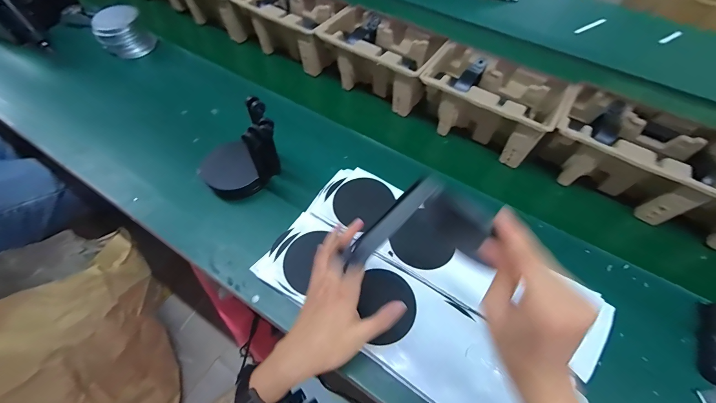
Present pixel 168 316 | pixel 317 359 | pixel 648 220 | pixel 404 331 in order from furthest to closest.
pixel 168 316
pixel 648 220
pixel 404 331
pixel 317 359

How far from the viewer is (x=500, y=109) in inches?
19.45

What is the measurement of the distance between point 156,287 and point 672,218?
4.650ft

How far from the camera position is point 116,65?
0.718 meters

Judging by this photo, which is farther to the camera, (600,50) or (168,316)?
(168,316)

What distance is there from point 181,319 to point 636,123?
133.6 centimetres

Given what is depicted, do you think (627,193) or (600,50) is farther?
(600,50)

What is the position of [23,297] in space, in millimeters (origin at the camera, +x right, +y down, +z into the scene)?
(-622, 178, 583)

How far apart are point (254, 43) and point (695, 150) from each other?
85.6cm

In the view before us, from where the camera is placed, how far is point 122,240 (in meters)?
0.787

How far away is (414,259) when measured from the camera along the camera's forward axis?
43.4 cm

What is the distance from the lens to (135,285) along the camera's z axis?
2.542 feet

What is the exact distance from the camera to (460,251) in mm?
430

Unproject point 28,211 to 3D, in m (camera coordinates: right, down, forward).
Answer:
(-0.728, 0.022, 0.691)

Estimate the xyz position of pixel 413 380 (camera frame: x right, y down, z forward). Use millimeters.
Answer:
(65, 210, 369)

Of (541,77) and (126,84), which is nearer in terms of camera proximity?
(541,77)

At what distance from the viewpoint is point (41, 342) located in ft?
2.022

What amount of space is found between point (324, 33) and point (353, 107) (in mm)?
156

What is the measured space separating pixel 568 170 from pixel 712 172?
0.169 m

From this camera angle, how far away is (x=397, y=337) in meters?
0.387

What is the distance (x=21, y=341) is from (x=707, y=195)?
3.819ft

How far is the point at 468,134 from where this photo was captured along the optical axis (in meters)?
0.605

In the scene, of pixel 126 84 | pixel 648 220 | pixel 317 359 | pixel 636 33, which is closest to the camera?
pixel 317 359
